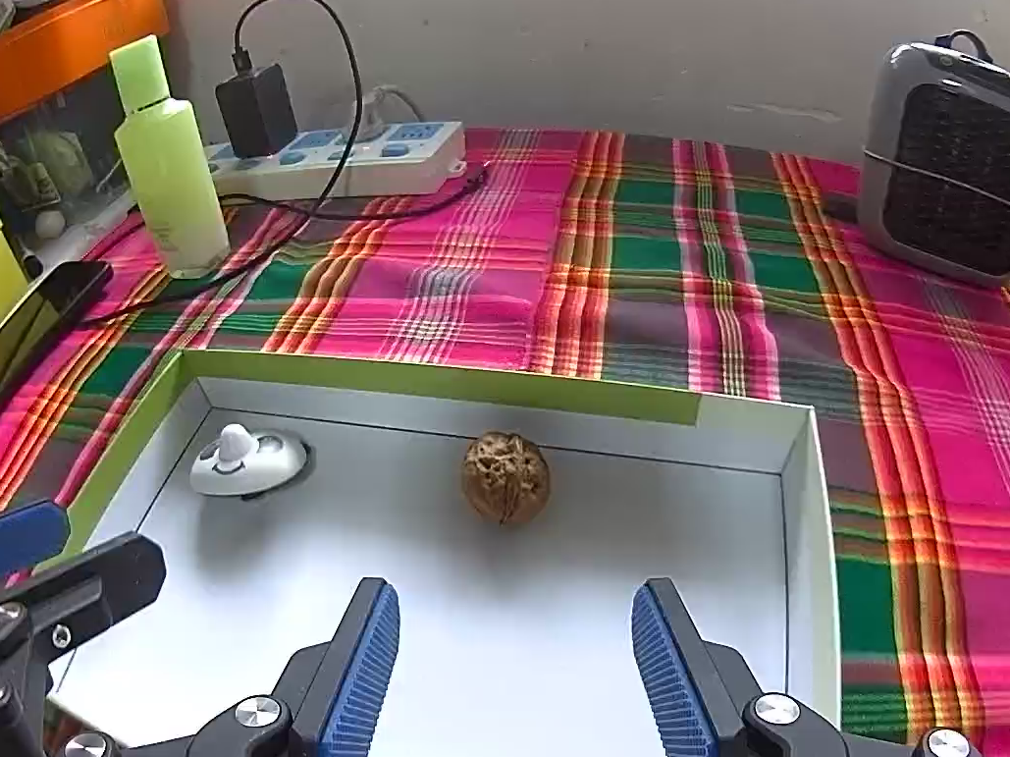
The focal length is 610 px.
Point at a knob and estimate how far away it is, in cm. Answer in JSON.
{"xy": [248, 460], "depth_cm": 19.8}
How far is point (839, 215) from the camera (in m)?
0.33
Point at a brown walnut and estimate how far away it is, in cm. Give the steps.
Pixel: (505, 476)
Opposite edges: (505, 431), (505, 524)
Apparent span = 524 - 431 = 93 px
Real span: about 2.9 cm
Depth = focal length * real span / apparent span = 610 * 2.9 / 93 = 19.0 cm
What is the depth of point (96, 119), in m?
0.41
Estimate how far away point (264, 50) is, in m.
0.47
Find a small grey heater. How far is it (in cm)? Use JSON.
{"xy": [955, 162], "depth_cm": 23.1}
